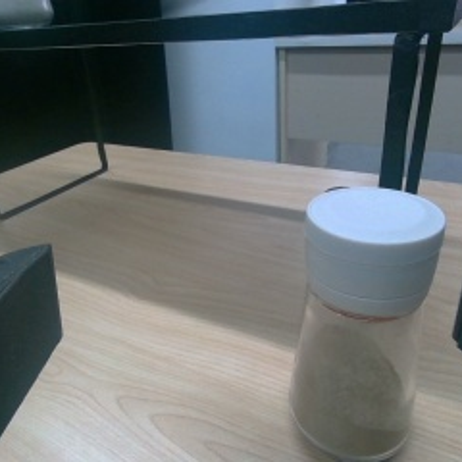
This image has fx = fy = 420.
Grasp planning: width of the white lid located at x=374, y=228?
~5.9 cm.

